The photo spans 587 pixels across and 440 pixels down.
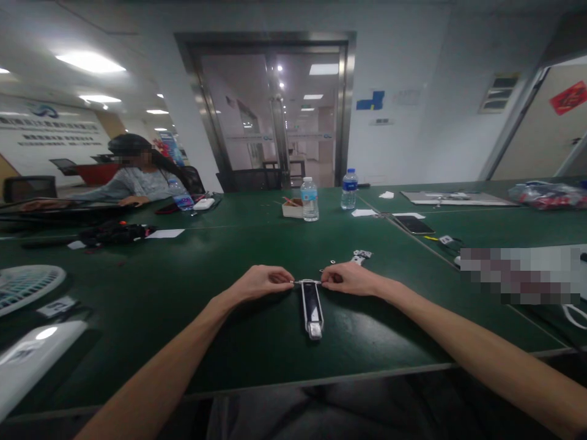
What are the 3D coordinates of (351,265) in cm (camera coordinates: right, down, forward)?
(11.4, 11.8, 36.8)

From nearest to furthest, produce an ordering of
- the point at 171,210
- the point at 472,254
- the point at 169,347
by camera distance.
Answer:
the point at 169,347 < the point at 472,254 < the point at 171,210

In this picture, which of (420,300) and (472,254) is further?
(472,254)

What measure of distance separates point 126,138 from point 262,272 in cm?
156.0

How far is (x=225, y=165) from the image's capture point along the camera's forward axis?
2.793m

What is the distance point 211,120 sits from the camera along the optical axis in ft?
8.532

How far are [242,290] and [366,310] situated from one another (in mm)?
219

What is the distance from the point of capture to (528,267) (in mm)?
355

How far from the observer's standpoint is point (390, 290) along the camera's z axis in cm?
31.0

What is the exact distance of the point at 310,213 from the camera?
0.763 meters

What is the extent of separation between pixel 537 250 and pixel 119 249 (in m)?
1.113

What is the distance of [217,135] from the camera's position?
9.037 feet

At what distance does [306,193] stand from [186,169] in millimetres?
1529

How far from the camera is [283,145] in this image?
8.980 ft

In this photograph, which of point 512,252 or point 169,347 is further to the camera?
point 512,252

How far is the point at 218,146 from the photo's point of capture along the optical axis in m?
2.778

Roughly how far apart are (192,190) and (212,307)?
1706 millimetres

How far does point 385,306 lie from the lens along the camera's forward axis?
1.028ft

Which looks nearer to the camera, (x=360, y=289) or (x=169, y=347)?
(x=169, y=347)

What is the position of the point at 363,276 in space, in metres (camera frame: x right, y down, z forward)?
(0.127, 0.136, 0.339)

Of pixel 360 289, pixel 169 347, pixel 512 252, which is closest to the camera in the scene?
pixel 169 347

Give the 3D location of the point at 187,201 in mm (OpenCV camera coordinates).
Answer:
(-517, -120, 1000)

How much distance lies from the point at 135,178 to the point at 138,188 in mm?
94
